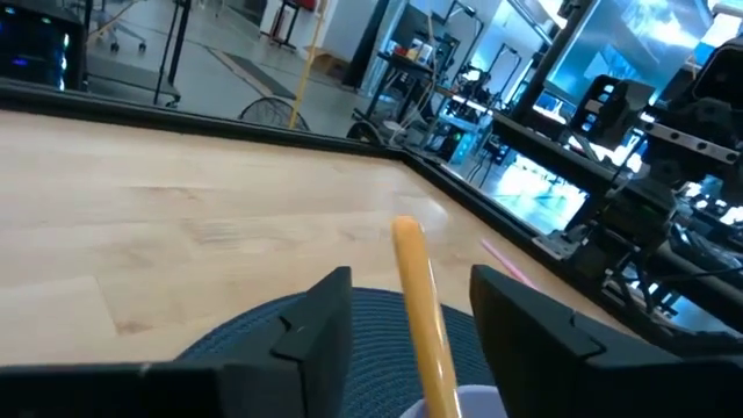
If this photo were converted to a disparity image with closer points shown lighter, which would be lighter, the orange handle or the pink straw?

the orange handle

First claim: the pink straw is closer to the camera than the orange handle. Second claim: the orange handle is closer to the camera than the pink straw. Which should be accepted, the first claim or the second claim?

the second claim

